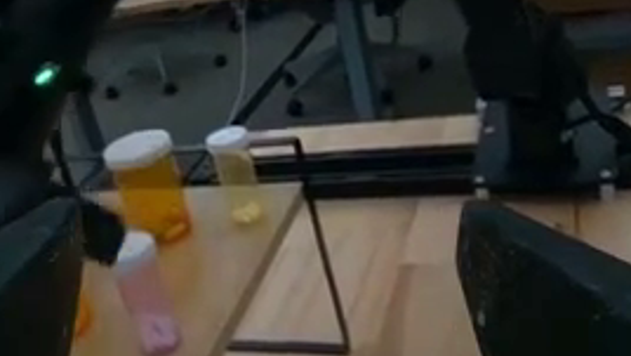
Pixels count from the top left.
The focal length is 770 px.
<question>Looking from the bottom of the picture upward, is the pink vial at pixel (151, 300) seen earlier than the orange vial at pixel (142, 152)?</question>
<answer>yes</answer>
<question>After the wrist spins the camera 360 degrees about its viewing axis, where does the pink vial at pixel (151, 300) appear, right or left?</question>
<answer>left</answer>
<question>Where would you grab the orange vial at pixel (142, 152), its left or right side, to pull it in toward the middle of the image?</question>
<answer>right</answer>
